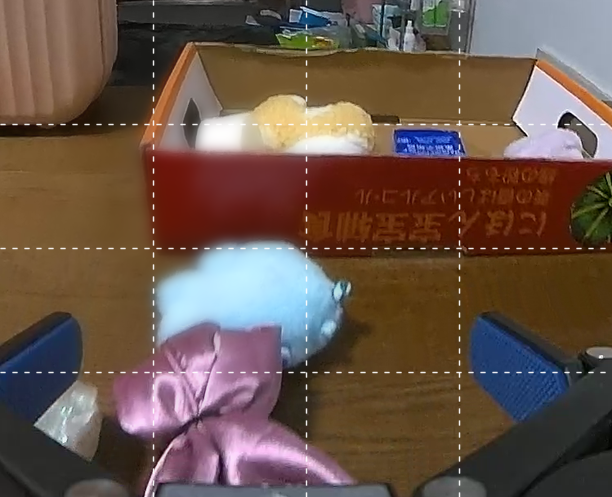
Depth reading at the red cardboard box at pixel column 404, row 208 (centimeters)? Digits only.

35.0

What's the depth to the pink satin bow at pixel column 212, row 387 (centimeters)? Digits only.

21.7

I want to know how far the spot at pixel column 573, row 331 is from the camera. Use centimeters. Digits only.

31.7

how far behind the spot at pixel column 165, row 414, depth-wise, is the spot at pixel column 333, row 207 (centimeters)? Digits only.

13.3

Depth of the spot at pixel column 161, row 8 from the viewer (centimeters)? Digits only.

432.5

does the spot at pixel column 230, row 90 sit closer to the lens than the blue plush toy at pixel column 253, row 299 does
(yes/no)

No

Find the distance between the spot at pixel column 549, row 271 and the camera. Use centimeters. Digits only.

36.4

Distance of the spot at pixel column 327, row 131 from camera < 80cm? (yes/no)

Yes

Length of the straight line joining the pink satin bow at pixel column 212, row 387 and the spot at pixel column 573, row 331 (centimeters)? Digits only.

20.7

